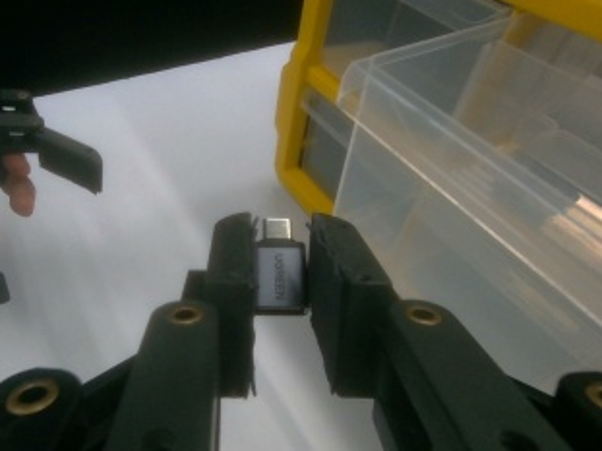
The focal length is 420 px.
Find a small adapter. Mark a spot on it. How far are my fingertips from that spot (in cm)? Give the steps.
Where the fingertips would meet: at (276, 243), depth ≈ 11.2 cm
Small adapter: at (279, 252), depth ≈ 9.0 cm
Ahead = object depth - fingertip depth = 9.0 - 11.2 = -2.2 cm
Right of the fingertips ≈ -0.1 cm
Down from the fingertips ≈ 0.1 cm
Total distance = √(ahead² + right² + down²) = √((-2.2)² + (-0.1)² + 0.1²) = 2.2 cm
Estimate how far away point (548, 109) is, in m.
0.166
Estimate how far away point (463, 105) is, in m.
0.189
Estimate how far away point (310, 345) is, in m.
0.284
